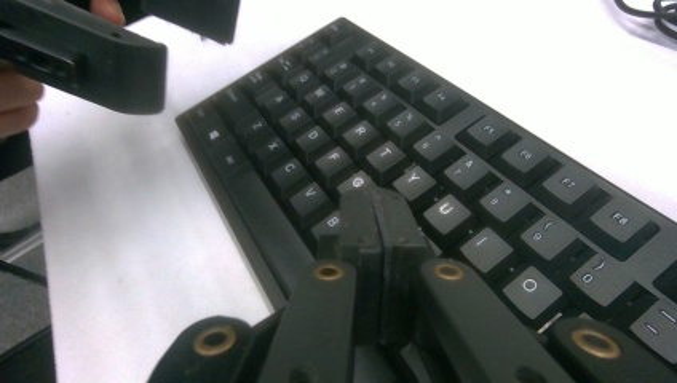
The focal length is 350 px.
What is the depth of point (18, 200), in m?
1.178
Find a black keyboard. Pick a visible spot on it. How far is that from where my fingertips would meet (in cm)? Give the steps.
Where the fingertips would meet: at (365, 211), depth: about 11.2 cm
Black keyboard: at (339, 120), depth: about 17.2 cm
Forward = object depth - fingertip depth = 17.2 - 11.2 = 6.0 cm
Right of the fingertips: about -0.8 cm
Down from the fingertips: about -4.2 cm
Distance = sqrt(forward^2 + right^2 + down^2) = sqrt(6.0^2 + (-0.8)^2 + (-4.2)^2) = 7.4 cm
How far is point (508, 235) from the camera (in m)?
0.125
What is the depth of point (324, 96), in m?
0.184
